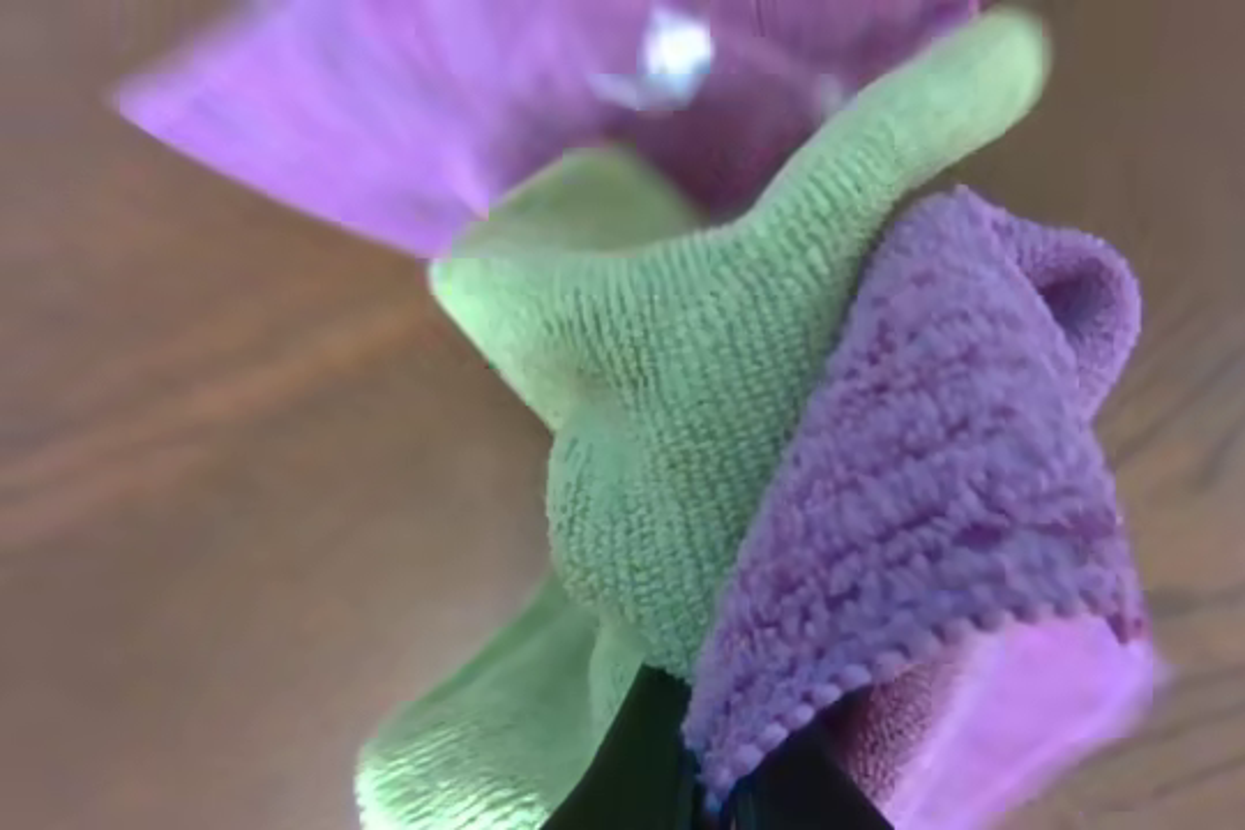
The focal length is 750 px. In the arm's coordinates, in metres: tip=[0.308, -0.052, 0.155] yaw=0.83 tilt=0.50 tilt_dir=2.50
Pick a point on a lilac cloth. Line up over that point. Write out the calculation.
Lilac cloth: at (379, 107)
Going straight down, the gripper lands at: (731, 545)
Gap right in the image ≈ -0.117 m
Gap up in the image ≈ 0.146 m
Image right, in the arm's axes = (cos(yaw), sin(yaw)) = (cos(0.83), sin(0.83)) = (0.675, 0.738)
Image up, in the arm's axes = (-sin(yaw), cos(yaw)) = (-0.738, 0.675)
Move = gap right × image right + gap up × image up = -0.117 × (0.675, 0.738) + 0.146 × (-0.738, 0.675) = (-0.187, 0.012) m
New position = tip + move = (0.308, -0.052) + (-0.187, 0.012) = (0.121, -0.040) m
Length of the move = √((-0.187)² + 0.012²) = 0.187 m
Lined up to begin with (within 0.02 m)? 0.187 ≥ 0.02, so no
